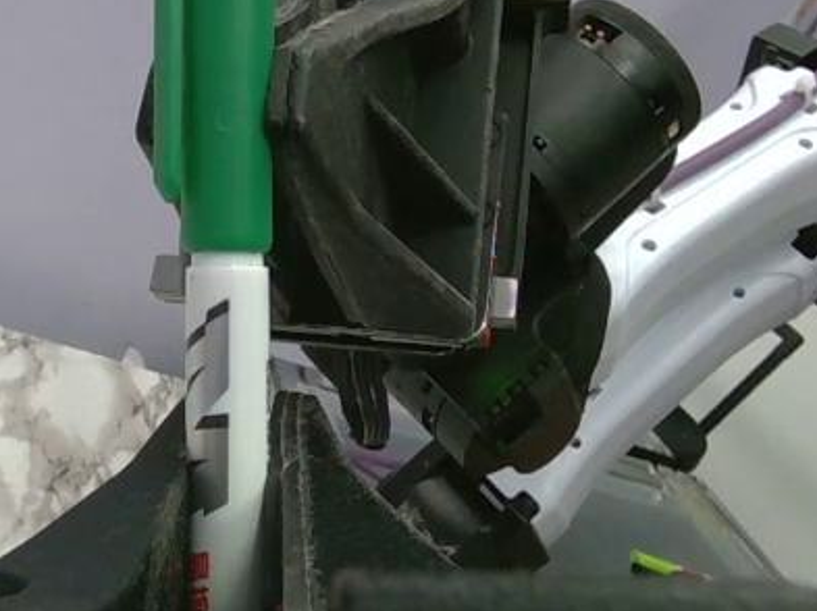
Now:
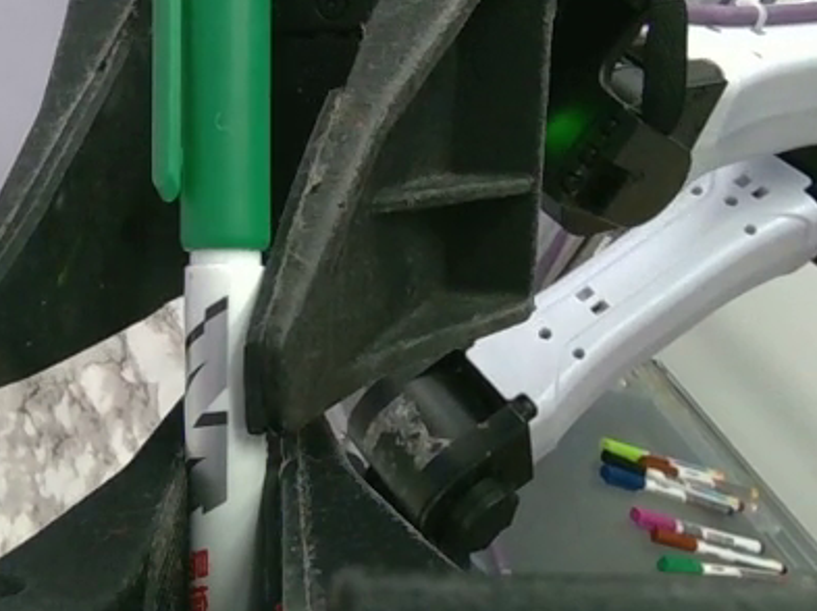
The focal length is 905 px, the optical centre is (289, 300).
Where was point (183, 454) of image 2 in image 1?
on the gripper
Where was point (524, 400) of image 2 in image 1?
[525, 497]
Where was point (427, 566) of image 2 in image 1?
on the gripper
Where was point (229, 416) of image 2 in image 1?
moved
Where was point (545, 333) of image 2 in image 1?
hidden
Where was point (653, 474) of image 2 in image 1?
hidden
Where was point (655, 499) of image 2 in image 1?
out of view
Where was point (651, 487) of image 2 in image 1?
hidden
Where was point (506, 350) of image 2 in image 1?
hidden
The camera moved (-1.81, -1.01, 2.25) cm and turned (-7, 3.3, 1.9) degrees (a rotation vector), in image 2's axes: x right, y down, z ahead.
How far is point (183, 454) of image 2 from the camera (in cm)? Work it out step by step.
Same point in image 1: it moves with the camera, so can't triangulate
Depth by eye ~ 11.2 cm
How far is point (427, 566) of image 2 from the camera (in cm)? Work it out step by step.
Same point in image 1: it moves with the camera, so can't triangulate
Depth by eye ~ 7.9 cm
